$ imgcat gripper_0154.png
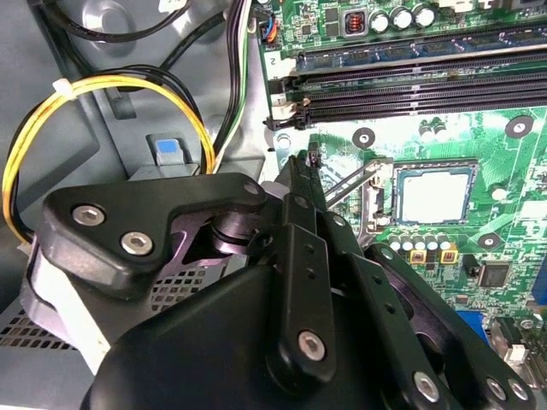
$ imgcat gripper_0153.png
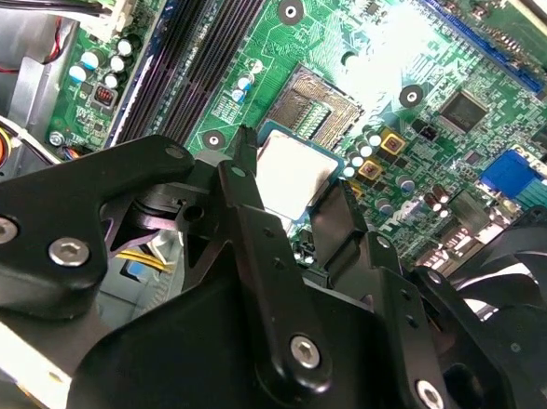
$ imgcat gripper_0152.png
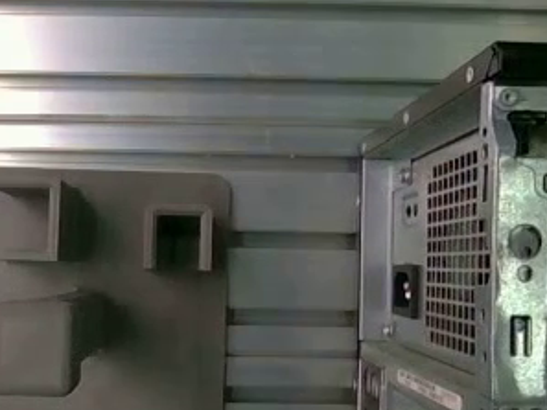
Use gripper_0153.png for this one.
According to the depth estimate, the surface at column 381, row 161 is 21 cm from the camera.
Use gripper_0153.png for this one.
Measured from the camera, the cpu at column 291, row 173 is 15 cm away.
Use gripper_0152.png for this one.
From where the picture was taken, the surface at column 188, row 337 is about 36 cm away.
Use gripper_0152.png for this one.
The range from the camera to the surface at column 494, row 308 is 21 cm.
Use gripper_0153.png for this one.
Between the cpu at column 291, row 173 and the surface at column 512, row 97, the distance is 13 cm.
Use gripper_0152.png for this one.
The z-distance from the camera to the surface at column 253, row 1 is 39 cm.
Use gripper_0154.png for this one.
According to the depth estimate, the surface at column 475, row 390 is 8 cm from the camera.
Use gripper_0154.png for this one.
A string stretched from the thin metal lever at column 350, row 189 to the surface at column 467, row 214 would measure 7 cm.
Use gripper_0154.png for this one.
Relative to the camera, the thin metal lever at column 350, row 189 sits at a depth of 19 cm.
